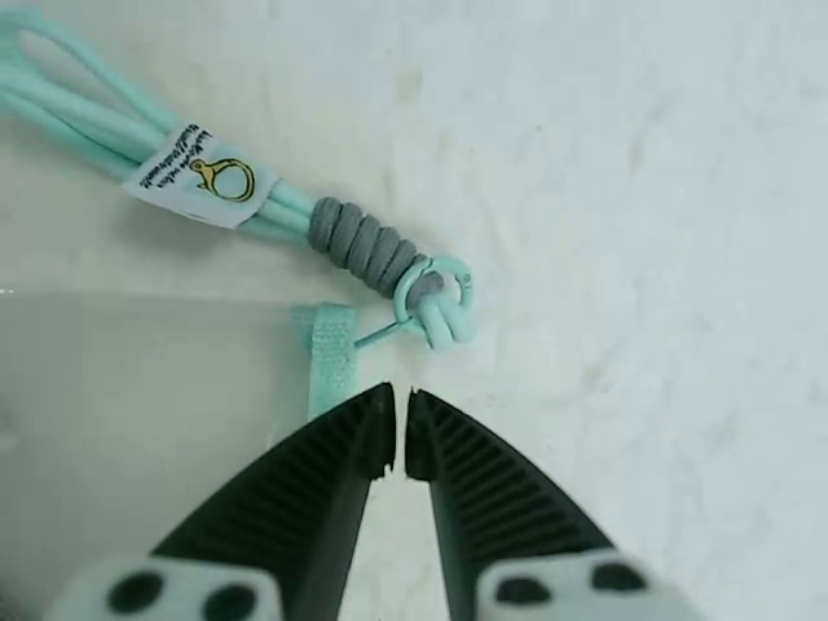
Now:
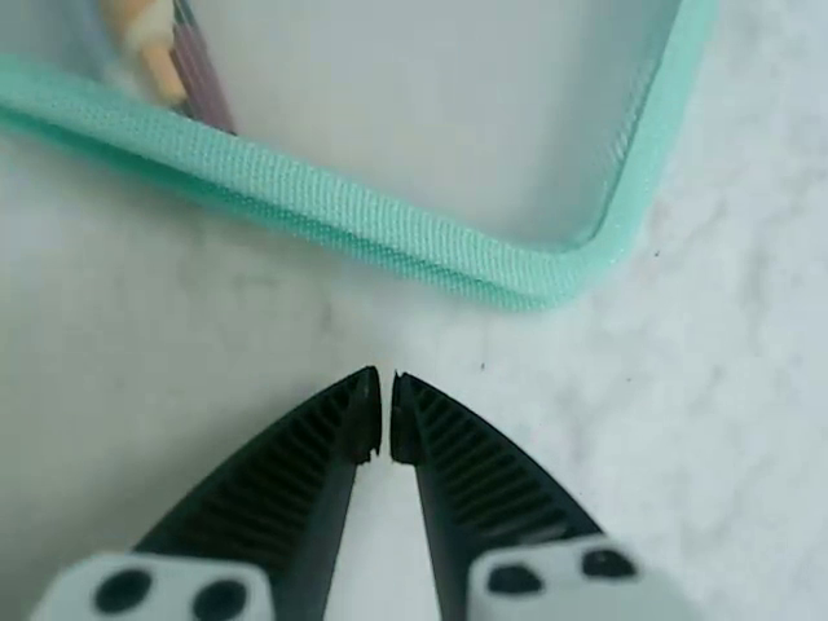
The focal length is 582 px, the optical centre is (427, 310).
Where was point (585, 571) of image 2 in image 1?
on the gripper
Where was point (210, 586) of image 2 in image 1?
on the gripper
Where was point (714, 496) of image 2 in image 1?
out of view
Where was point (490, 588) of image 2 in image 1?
on the gripper
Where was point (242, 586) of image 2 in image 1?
on the gripper
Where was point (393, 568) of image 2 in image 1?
out of view
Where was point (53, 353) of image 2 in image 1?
out of view
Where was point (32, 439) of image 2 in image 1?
out of view
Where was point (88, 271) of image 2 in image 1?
out of view
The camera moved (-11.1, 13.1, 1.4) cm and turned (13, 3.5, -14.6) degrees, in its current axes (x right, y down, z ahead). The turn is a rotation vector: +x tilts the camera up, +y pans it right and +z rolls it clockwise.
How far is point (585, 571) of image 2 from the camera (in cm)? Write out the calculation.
Match in image 1: it moves with the camera, so can't triangulate
Depth ≈ 7.7 cm
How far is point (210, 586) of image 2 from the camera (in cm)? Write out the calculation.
Match in image 1: it moves with the camera, so can't triangulate
Depth ≈ 7.3 cm
